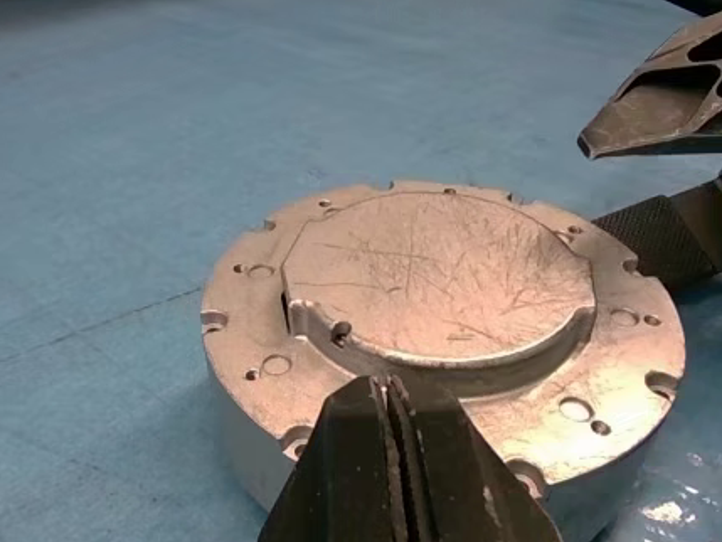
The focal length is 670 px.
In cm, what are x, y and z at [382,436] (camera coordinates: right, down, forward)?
(0.3, 2.0, 7.9)

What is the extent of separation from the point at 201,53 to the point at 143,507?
0.962 ft

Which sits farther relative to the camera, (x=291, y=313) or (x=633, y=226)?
(x=633, y=226)

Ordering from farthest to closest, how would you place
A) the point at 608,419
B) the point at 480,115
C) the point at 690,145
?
the point at 480,115, the point at 690,145, the point at 608,419

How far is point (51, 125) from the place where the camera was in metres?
0.274

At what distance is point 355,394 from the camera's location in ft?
0.308

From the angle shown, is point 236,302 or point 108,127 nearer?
point 236,302

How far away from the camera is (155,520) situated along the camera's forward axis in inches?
4.81

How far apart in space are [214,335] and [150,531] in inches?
1.53

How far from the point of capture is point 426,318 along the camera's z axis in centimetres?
11.9

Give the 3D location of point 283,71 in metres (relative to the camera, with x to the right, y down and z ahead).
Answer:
(-0.039, -0.100, 0.342)

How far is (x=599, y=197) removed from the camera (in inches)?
9.15

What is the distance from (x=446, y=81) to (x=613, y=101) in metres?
0.212

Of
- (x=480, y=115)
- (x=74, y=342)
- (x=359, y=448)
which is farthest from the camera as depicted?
(x=480, y=115)

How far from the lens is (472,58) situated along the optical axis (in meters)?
0.378

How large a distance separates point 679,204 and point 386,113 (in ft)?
0.488

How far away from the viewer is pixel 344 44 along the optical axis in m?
0.385

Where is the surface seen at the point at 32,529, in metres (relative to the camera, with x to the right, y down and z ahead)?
(-0.062, 0.049, 0.120)

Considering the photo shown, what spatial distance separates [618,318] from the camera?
0.419 feet

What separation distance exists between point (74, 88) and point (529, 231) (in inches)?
9.97

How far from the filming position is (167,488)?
12.9cm

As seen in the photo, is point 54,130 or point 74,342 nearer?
point 74,342

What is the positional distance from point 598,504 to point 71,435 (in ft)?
0.349
